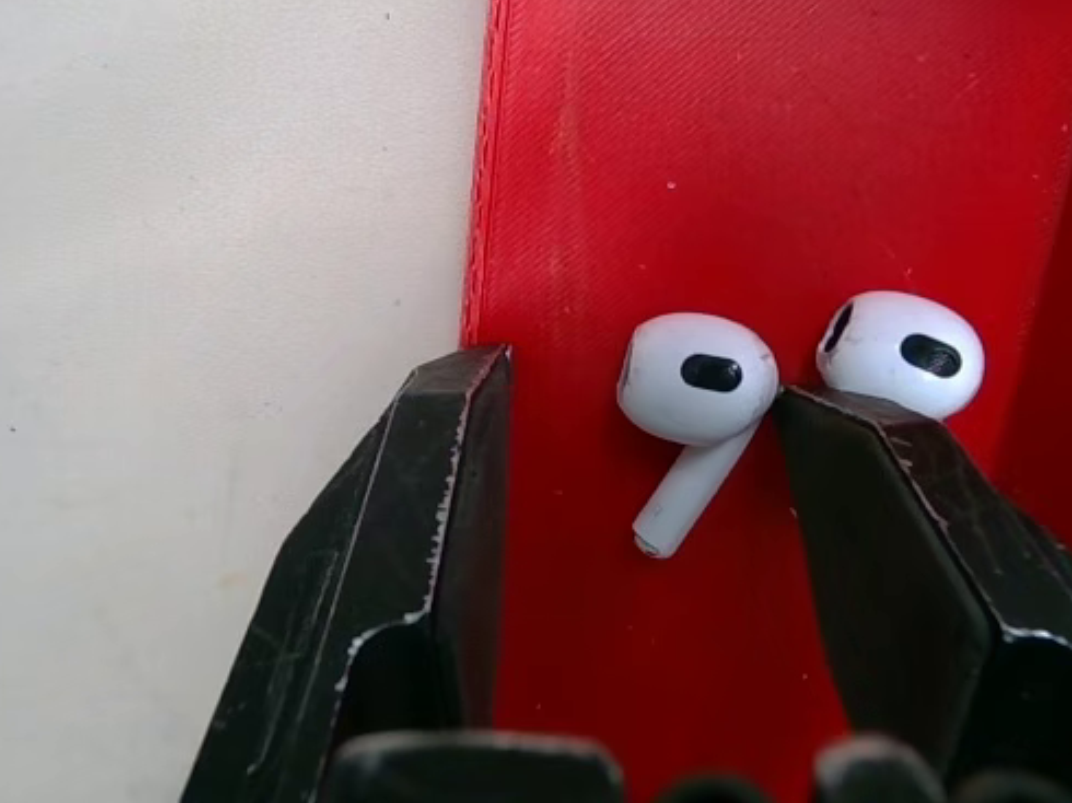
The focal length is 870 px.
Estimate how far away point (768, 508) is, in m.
0.109
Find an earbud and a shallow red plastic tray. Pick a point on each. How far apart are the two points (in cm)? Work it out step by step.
Earbud: pixel (696, 383), depth ≈ 9.4 cm
Shallow red plastic tray: pixel (974, 66), depth ≈ 10.1 cm
Gap across the image ≈ 5.0 cm
Depth gap = 10.1 - 9.4 = 0.7 cm
Distance = √(gap across the image² + depth gap²) = √(5.0² + 0.7²) = 5.0 cm
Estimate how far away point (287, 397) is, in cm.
10.7
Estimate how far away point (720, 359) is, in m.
0.094
